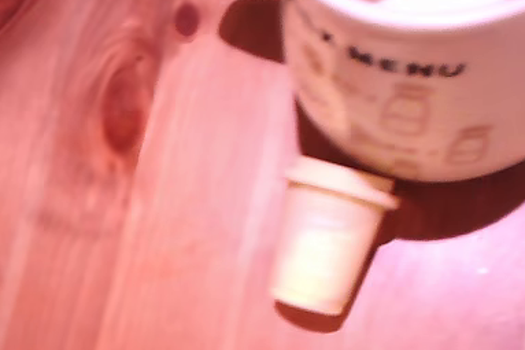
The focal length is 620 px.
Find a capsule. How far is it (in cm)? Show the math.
Position in the image: (329, 236)
Edges: (307, 310), (347, 169)
Size in pixels = √((347 - 307)² + (310 - 169)²) = 147 px
Real size ≈ 4.3 cm
Depth = focal length · real size / size in pixels = 620 · 4.3 / 147 = 18.1 cm
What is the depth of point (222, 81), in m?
0.233
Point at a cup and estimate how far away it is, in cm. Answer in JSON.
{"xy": [439, 61], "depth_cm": 12.9}
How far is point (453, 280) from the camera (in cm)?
19.7
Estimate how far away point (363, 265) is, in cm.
20.6
